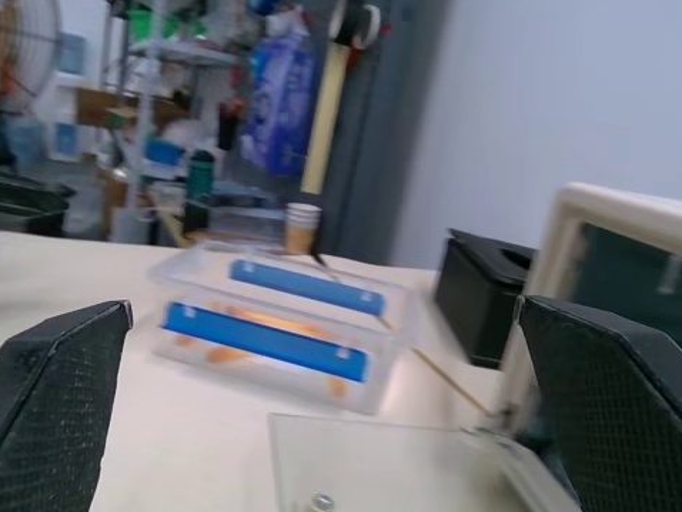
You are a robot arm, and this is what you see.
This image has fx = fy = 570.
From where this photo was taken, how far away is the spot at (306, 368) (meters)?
0.392

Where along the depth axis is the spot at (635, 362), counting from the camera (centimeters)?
7.3

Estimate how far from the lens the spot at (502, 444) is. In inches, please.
13.5

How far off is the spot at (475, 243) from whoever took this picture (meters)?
0.669

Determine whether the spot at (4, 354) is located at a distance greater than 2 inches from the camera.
Yes

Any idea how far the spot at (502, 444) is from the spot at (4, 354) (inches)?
12.8

